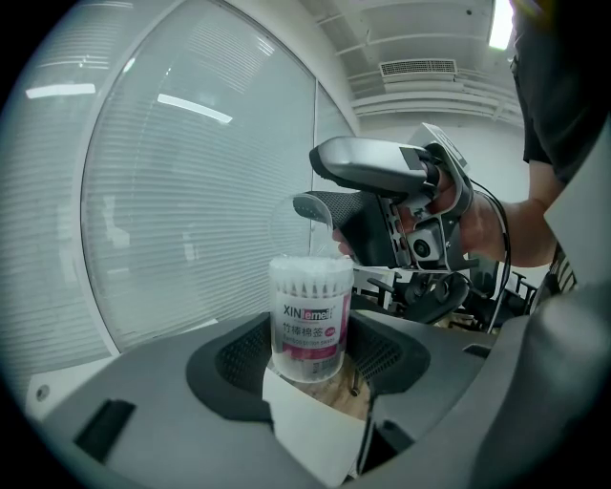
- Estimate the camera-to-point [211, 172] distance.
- around 425 millimetres
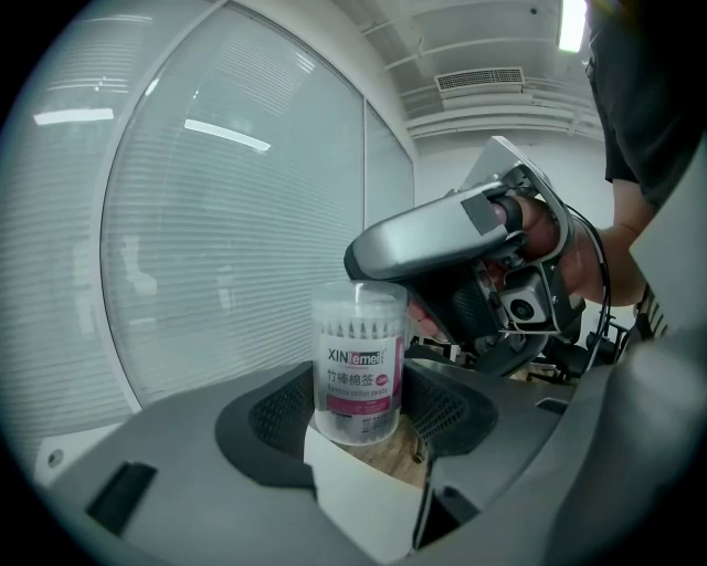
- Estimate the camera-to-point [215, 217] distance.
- around 371 millimetres
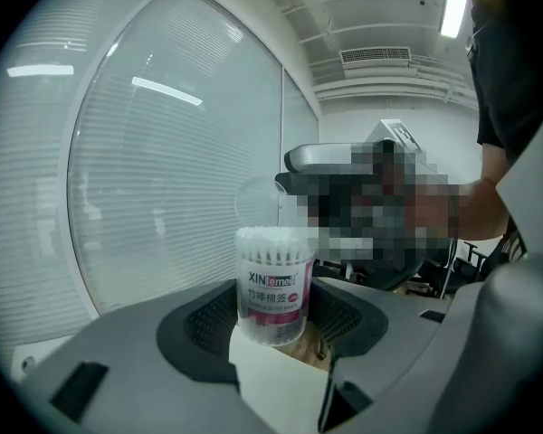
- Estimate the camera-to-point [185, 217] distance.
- around 469 millimetres
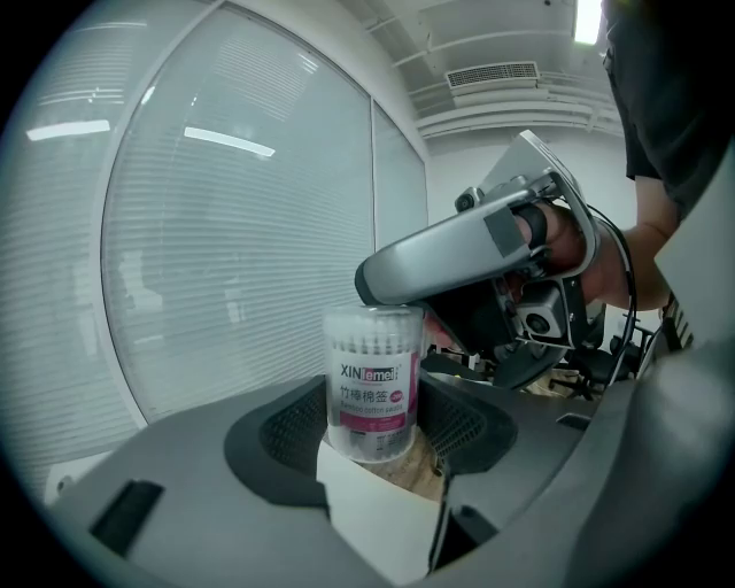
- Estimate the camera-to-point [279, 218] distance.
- around 508 millimetres
